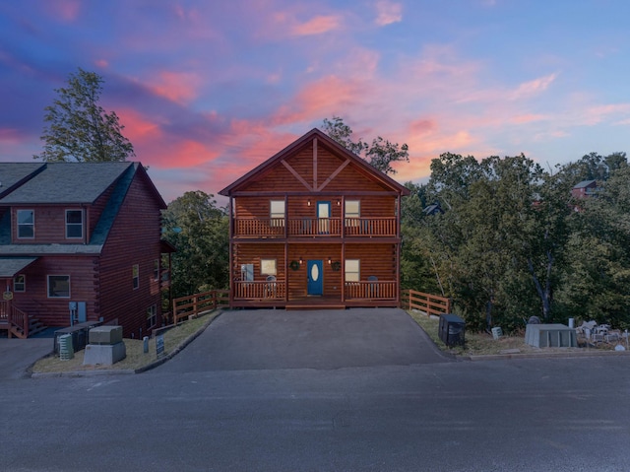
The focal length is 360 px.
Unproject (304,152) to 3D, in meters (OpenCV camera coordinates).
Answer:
(-0.60, -4.84, 21.02)

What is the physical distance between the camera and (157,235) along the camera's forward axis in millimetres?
25953

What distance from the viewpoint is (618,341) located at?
14.7 meters

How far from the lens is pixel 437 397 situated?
9109mm

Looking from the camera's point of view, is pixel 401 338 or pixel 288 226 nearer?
pixel 401 338

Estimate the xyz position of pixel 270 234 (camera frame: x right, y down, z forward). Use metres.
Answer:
(-2.45, -0.11, 19.86)

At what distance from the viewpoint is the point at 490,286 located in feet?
78.9

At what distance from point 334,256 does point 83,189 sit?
553 inches

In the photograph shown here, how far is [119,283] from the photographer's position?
67.5 ft

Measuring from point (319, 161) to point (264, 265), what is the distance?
679 cm

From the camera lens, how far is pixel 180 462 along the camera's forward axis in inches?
260

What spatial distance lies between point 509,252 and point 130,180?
23.4 m

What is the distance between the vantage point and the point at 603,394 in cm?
924

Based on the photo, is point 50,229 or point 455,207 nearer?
point 50,229

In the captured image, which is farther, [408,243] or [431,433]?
[408,243]

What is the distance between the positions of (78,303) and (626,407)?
70.8 ft

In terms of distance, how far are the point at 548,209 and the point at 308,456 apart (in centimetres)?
2231

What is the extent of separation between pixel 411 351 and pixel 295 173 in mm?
11022

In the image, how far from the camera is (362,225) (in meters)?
20.0

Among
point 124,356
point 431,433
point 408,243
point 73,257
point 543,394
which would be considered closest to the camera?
point 431,433

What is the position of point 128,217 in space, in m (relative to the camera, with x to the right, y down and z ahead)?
(-11.03, -1.11, 21.50)

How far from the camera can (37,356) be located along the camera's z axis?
1394cm

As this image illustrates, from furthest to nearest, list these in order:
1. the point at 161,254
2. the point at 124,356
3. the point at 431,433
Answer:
the point at 161,254 > the point at 124,356 > the point at 431,433
